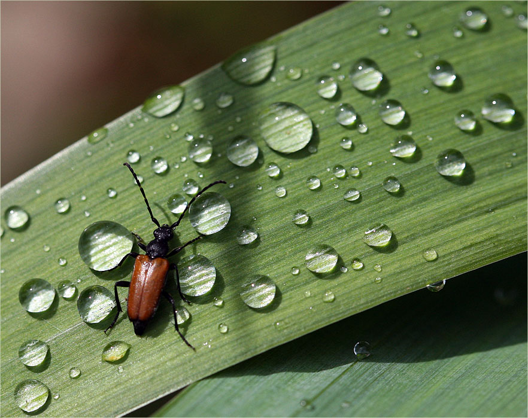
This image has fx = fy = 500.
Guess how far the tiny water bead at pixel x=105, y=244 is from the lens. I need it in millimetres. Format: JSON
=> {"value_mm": 45}
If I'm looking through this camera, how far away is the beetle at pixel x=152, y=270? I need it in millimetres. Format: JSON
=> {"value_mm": 44}
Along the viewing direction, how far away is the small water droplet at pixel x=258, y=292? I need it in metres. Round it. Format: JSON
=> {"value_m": 0.04}
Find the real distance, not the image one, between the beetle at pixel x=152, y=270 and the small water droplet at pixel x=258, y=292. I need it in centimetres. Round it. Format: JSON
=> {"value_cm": 1}
